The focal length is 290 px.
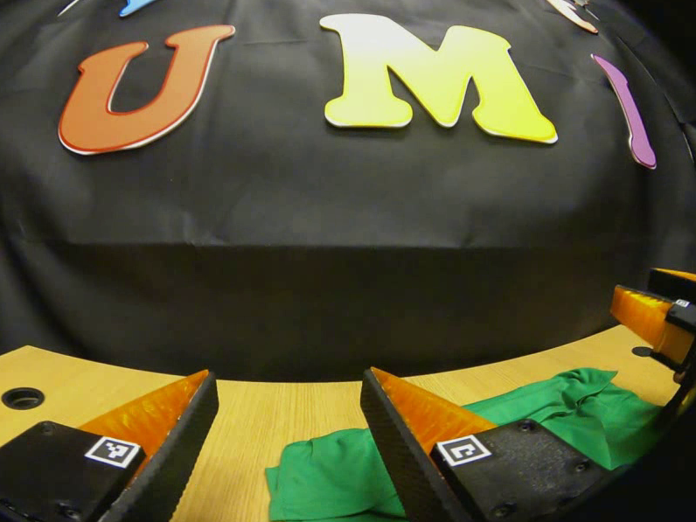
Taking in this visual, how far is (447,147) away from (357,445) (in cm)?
35.1

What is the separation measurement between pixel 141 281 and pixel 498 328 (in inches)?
17.62

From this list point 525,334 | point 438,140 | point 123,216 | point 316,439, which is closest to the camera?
point 316,439

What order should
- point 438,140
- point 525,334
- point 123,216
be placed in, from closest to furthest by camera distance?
point 123,216
point 438,140
point 525,334

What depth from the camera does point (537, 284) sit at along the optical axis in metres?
0.33

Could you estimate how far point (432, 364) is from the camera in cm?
32.0

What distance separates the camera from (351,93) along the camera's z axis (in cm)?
27.4

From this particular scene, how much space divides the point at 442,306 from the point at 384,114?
258mm

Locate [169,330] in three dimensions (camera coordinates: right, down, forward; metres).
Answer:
(-0.201, 0.089, 0.262)

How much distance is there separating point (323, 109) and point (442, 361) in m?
0.37

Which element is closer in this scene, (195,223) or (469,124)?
(195,223)

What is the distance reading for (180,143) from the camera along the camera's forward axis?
247mm

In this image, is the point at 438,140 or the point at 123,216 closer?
the point at 123,216

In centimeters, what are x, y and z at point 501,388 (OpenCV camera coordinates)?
(20.0, 17.4, 28.0)

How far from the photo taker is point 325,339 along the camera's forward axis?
296 millimetres

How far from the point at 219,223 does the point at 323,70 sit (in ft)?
0.84

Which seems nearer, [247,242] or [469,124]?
[247,242]

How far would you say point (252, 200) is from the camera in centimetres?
25.6

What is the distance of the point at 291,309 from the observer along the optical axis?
0.28m

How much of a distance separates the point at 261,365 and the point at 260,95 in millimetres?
356

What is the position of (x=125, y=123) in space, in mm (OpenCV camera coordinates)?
(-271, -209, 231)

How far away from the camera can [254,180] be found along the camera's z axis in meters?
0.26

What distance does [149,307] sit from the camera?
25.4cm
